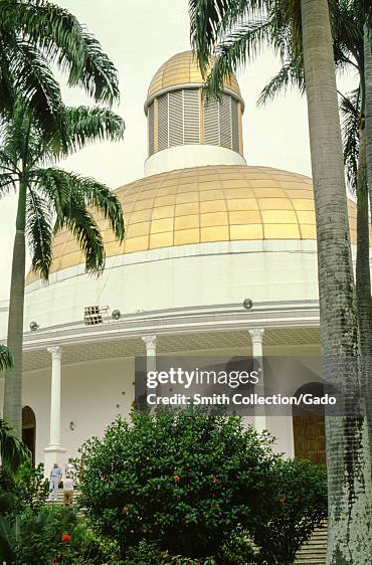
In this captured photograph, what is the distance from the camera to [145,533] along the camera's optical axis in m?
13.0

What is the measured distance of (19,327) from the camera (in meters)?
21.0

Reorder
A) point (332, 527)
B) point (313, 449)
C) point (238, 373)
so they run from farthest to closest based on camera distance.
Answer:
point (313, 449) → point (238, 373) → point (332, 527)

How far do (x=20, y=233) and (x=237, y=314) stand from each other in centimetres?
1014

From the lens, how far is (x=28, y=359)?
1368 inches

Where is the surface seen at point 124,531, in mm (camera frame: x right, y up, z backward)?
(-906, -3648, -12994)

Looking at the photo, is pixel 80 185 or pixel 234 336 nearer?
pixel 80 185

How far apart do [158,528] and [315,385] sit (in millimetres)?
19463

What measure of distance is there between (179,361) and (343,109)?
17044 millimetres

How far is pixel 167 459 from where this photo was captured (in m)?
13.1

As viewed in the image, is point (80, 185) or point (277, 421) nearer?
point (80, 185)

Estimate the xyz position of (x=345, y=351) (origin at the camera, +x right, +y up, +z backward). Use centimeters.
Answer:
(209, -90, -1163)

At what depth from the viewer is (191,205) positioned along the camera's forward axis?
3550 centimetres

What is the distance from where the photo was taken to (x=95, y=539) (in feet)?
44.5

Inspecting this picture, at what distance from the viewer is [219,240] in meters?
34.3

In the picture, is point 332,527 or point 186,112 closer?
point 332,527

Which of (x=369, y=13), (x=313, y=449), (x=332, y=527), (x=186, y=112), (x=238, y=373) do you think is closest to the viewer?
(x=332, y=527)

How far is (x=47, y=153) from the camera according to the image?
22482 millimetres

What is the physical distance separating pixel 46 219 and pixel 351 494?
562 inches

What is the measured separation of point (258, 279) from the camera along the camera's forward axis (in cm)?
3350

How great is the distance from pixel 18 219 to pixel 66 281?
14769 mm

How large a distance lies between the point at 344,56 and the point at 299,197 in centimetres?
1795

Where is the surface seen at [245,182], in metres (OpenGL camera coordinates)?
(2.51, 4.19, -37.17)
